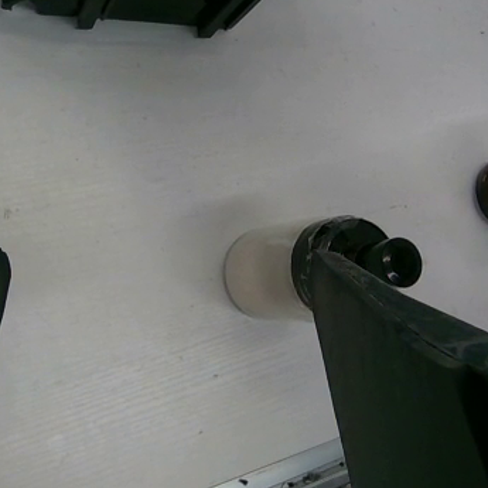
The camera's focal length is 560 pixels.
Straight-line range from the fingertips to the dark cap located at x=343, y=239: 7 inches.
